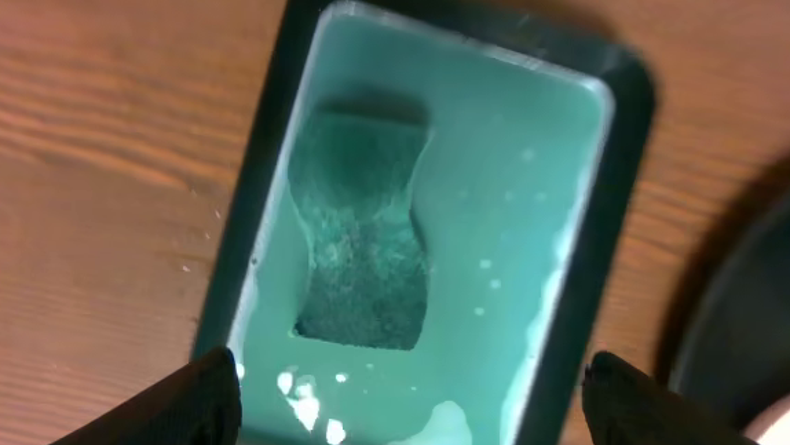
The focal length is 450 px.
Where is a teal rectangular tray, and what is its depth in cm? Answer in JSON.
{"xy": [595, 201], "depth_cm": 24.9}
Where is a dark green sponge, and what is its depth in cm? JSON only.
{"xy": [364, 229], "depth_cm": 22.4}
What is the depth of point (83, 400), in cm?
24.6
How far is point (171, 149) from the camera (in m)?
0.243
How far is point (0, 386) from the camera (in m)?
0.243
